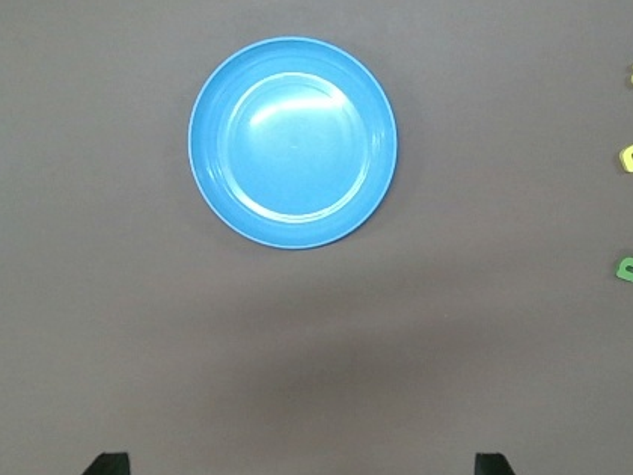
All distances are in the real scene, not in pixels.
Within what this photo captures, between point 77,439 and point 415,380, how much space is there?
367mm

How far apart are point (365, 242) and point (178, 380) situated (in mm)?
245

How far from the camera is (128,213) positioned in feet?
1.944

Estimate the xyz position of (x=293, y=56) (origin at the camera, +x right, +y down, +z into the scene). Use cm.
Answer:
(-2.2, -17.0, 55.2)

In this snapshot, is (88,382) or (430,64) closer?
(430,64)

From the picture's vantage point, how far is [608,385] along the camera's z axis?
0.601m

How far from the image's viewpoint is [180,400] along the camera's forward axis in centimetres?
62.1

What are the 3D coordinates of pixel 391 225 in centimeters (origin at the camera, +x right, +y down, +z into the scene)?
(7.5, -1.2, 58.4)

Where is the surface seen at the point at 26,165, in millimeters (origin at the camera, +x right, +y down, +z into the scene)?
(-287, -72, 589)

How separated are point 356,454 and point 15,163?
460mm

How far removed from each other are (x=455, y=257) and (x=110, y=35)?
1.311 feet

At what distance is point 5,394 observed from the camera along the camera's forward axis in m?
0.628

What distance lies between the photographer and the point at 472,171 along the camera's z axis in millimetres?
573

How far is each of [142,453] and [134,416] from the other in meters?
0.042

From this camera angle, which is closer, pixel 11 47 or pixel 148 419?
pixel 11 47

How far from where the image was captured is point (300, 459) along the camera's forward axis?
626mm

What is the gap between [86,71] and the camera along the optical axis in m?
0.573

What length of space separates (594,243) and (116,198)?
483 millimetres

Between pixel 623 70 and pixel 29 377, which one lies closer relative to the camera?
pixel 623 70

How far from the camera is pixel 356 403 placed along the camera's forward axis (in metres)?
0.614

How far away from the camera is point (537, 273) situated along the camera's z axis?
1.922 feet
